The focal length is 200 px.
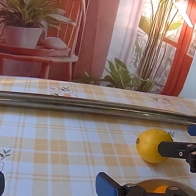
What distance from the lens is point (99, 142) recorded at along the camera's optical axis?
31.8 cm

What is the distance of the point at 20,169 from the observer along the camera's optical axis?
0.756 ft

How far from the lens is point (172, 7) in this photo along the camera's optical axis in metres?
0.691

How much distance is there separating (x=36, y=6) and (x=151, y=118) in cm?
53.2

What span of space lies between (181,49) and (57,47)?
1.687 feet

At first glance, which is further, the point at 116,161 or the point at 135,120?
the point at 135,120

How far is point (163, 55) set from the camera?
790mm

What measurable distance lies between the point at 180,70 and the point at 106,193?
0.825 metres

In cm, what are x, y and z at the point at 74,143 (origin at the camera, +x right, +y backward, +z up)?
(-3.6, -30.0, -7.0)

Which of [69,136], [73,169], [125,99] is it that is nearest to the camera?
[73,169]

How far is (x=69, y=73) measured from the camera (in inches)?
31.17

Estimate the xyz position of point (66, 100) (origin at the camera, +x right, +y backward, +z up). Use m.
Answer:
(-0.057, -0.355, -0.005)

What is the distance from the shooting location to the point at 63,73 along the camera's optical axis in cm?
78.5

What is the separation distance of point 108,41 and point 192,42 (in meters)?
0.378

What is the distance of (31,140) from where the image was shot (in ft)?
0.919

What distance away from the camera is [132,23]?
0.718 metres

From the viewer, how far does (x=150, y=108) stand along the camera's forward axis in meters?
0.408

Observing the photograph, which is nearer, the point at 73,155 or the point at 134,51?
the point at 73,155

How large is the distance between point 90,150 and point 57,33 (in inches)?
20.78

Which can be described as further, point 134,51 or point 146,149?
point 134,51

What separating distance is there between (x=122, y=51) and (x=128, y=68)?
8.2 centimetres

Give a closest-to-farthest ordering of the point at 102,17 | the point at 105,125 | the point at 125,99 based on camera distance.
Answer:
the point at 105,125 → the point at 125,99 → the point at 102,17

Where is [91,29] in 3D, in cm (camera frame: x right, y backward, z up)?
(-1.5, -71.2, 25.7)
